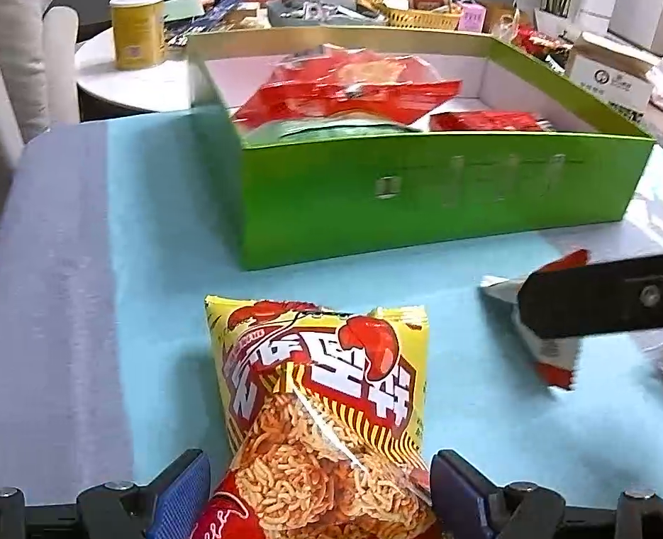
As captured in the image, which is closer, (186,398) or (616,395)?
(186,398)

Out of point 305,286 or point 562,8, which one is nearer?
point 305,286

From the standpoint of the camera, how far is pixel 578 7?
274.3 cm

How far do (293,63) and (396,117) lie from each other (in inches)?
2.82

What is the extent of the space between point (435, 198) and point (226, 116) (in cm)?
11.5

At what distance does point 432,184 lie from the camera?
269mm

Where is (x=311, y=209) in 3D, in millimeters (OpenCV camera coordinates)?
(-9, -29, 254)

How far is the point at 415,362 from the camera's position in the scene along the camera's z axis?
179 mm

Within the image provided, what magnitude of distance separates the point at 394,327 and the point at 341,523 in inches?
2.91

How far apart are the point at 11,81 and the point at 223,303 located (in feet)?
1.305

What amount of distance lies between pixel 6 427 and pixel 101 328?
0.065 m

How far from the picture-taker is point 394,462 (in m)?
0.144

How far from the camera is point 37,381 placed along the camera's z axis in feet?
0.655

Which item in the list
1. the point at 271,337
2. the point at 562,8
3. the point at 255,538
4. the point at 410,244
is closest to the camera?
the point at 255,538

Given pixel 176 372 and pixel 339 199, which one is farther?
pixel 339 199

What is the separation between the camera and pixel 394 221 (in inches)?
10.89

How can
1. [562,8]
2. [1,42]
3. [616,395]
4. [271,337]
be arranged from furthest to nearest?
[562,8]
[1,42]
[616,395]
[271,337]

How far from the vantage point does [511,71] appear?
43.8 centimetres

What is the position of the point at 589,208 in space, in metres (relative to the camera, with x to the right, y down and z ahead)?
(0.172, -0.045, 0.327)

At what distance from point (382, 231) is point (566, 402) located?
126mm

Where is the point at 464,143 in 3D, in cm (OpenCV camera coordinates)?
(6.7, -6.4, 25.9)

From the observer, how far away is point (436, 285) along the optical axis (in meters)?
0.271

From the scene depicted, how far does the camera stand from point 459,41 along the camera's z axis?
442mm
